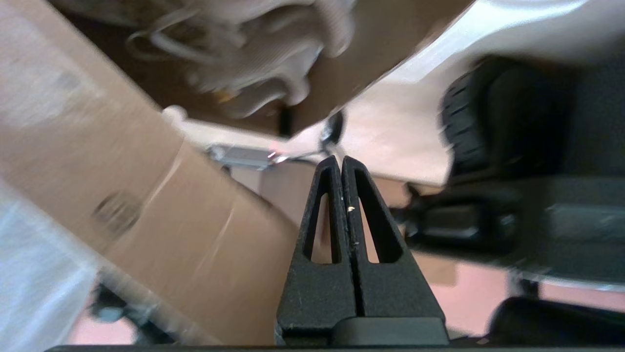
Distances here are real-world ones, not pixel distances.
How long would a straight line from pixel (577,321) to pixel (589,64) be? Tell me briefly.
I'd say 290 mm.
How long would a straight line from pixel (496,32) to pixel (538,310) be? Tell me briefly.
I'd say 326 mm.
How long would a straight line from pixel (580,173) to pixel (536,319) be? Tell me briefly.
I'd say 194 mm.
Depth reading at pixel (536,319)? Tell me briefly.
Estimated at 361 mm.
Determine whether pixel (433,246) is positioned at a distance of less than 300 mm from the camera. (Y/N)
N
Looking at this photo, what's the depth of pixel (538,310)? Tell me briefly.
Looks like 371 mm.
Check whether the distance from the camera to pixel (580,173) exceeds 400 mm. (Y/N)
N
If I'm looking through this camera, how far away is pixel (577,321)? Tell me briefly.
334 mm from the camera.
